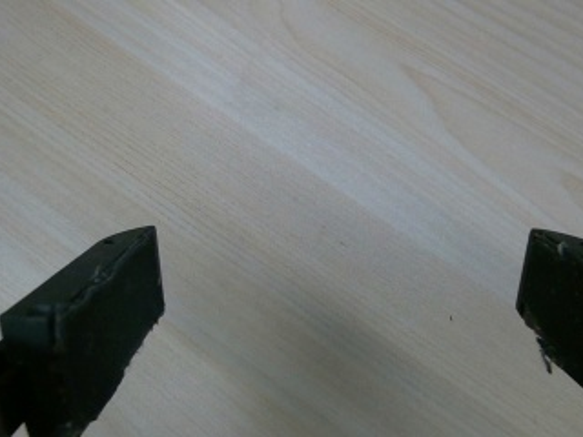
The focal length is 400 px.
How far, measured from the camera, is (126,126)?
17.1 centimetres

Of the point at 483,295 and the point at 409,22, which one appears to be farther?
the point at 409,22

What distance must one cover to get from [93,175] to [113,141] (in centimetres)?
1.7

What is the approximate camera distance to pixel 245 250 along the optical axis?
0.159m

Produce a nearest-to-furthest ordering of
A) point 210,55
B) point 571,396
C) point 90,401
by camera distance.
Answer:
point 90,401 < point 571,396 < point 210,55

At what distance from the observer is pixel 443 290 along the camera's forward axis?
15.8cm

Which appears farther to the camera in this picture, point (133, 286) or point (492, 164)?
point (492, 164)

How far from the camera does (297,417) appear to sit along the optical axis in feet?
0.471

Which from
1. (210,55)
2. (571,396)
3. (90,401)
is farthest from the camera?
(210,55)

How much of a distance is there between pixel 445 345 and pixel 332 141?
0.096m

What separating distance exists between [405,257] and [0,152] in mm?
172

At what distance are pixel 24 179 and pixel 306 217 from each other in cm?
11.5

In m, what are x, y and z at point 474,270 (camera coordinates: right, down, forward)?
(0.076, 0.021, 0.161)

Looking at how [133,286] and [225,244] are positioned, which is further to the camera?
[225,244]

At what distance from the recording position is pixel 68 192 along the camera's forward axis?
0.162m

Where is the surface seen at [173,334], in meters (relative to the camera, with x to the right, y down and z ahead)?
(-0.044, 0.043, 0.149)

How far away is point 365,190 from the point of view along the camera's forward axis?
0.550 ft

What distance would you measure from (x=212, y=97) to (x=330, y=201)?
0.229 feet

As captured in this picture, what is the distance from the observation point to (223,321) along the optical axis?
151 mm

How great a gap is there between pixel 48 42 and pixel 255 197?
0.118 meters

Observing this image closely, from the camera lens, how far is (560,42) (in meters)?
0.192

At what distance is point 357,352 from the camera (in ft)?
0.493

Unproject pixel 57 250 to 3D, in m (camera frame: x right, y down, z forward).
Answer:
(-0.091, 0.012, 0.156)
